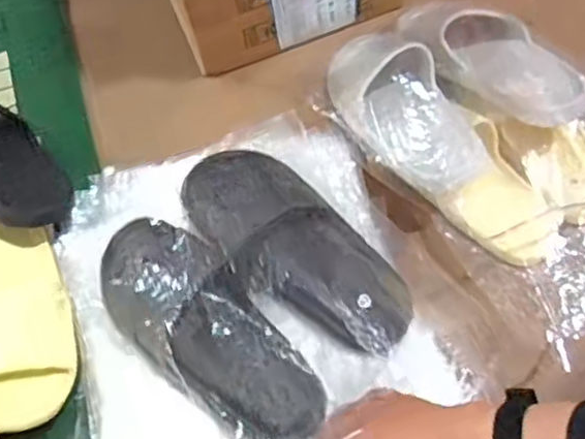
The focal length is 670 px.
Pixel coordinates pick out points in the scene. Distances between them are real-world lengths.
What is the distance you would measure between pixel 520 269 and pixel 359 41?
35.0 centimetres

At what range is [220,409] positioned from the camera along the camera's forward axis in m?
0.62

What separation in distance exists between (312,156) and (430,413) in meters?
0.30

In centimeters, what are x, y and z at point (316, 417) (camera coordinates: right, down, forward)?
(2.1, 17.0, 58.5)

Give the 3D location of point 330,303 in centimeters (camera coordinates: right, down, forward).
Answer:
(3.6, 8.0, 64.4)

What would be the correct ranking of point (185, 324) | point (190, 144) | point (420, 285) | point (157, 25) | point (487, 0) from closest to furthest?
point (185, 324), point (420, 285), point (190, 144), point (157, 25), point (487, 0)

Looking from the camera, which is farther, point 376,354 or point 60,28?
point 60,28

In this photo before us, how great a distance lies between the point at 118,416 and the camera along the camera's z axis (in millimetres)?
651

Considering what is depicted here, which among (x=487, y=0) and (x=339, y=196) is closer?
(x=339, y=196)

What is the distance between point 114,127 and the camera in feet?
2.74

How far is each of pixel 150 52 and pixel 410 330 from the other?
1.611ft

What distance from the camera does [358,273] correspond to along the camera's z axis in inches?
25.50

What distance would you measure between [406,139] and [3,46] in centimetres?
55.5

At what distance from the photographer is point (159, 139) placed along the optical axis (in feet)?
2.65

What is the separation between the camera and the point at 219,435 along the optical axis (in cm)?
64.3

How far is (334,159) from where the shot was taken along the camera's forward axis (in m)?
0.73

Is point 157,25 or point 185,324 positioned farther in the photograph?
point 157,25

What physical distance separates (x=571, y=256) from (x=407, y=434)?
0.29 meters

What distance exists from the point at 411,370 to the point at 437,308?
0.239ft

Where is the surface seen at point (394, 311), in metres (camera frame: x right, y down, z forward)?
(0.098, 0.088, 0.646)

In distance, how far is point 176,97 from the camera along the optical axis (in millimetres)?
835

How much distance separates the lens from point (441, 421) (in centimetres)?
53.3

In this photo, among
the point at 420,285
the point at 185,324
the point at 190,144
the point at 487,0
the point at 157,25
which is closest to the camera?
the point at 185,324
